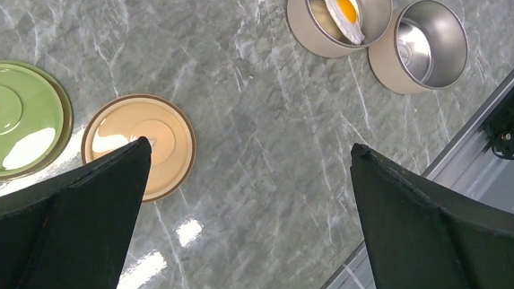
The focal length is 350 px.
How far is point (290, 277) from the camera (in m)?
0.41
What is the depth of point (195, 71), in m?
0.40
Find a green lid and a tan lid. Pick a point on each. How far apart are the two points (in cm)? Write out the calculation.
Green lid: pixel (20, 108), depth ≈ 33.0 cm
Tan lid: pixel (132, 117), depth ≈ 36.5 cm
Offset in the image plane ≈ 9.5 cm
Depth offset = 36.5 - 33.0 = 3.5 cm
Distance = sqrt(offset in the image plane^2 + depth offset^2) = sqrt(9.5^2 + 3.5^2) = 10.1 cm
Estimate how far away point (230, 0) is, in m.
0.42
